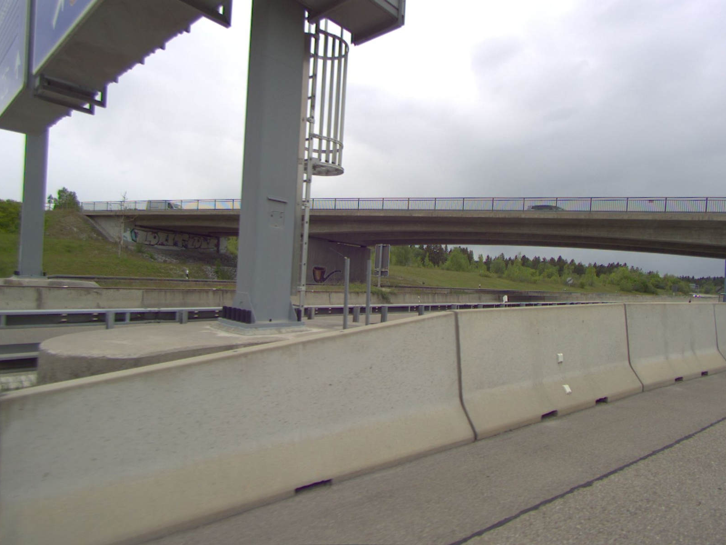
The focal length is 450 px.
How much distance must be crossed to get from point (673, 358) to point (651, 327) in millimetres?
847

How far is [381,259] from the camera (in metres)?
30.5

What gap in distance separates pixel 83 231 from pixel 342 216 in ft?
109

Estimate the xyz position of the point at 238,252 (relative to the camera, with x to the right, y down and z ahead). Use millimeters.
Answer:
(-1637, -258, 5805)

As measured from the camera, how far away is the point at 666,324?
7.22 m

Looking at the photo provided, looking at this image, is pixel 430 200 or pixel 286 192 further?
pixel 430 200

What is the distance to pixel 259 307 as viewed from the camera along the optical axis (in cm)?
575

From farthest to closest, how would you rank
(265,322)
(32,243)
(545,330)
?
(32,243) > (265,322) > (545,330)

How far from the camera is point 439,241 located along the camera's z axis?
52648 mm

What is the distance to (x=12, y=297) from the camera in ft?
49.5

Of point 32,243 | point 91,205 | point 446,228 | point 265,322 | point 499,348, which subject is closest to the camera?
point 499,348

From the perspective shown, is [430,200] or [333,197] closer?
[430,200]

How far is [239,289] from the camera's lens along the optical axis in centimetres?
581

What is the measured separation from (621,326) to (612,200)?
33.9 meters

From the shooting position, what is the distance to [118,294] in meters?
17.6

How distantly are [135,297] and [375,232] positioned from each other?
112 ft

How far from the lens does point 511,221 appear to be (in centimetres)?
4002

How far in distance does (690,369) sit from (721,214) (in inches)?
1316

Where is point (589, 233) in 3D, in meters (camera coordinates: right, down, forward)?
(18.90, -3.13, 37.79)

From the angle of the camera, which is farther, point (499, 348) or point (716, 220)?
point (716, 220)

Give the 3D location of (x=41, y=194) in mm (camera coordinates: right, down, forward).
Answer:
(-11805, -2732, 16164)

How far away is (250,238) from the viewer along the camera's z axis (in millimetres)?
5645

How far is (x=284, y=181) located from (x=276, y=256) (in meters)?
0.96
